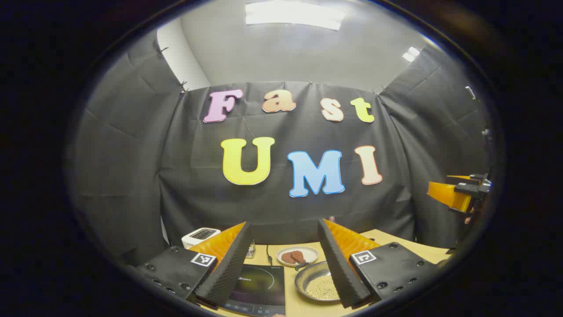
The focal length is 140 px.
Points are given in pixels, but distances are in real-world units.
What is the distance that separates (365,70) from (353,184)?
241.2 centimetres

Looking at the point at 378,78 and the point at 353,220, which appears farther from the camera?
the point at 378,78

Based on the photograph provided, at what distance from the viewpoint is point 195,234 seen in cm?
48.8

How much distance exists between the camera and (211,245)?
0.274ft

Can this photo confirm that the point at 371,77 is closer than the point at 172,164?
No

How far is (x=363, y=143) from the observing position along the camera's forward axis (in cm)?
95.3

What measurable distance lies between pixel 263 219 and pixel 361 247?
805 mm

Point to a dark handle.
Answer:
(303,265)

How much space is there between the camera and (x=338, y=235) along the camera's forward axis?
10.4 centimetres

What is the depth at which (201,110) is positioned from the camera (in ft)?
3.222

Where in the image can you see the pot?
(316,285)

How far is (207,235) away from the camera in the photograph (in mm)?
516

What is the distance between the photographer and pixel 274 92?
108.1 centimetres

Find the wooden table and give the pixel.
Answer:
(303, 308)

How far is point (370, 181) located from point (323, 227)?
3.092 feet

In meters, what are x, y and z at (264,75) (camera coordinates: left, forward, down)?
(0.337, 2.262, -1.885)

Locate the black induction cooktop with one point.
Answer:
(259, 286)

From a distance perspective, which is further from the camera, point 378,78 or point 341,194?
point 378,78

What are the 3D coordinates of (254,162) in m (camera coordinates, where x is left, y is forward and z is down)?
(0.174, 0.879, 0.015)

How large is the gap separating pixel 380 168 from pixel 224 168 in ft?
3.675

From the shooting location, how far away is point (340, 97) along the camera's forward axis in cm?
111.4
